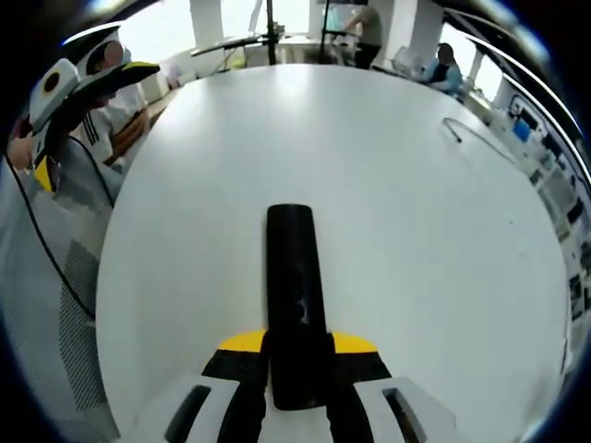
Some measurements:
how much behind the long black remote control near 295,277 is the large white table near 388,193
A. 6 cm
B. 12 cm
A. 6 cm

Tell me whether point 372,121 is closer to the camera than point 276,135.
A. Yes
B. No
B. No

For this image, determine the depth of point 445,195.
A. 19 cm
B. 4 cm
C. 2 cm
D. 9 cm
A. 19 cm

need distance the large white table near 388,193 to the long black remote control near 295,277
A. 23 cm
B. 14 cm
B. 14 cm

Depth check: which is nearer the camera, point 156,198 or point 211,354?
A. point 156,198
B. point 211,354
B. point 211,354

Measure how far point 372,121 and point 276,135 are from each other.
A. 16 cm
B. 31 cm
A. 16 cm

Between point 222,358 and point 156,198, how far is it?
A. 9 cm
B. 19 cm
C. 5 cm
B. 19 cm

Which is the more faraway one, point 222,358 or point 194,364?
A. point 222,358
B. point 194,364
B. point 194,364

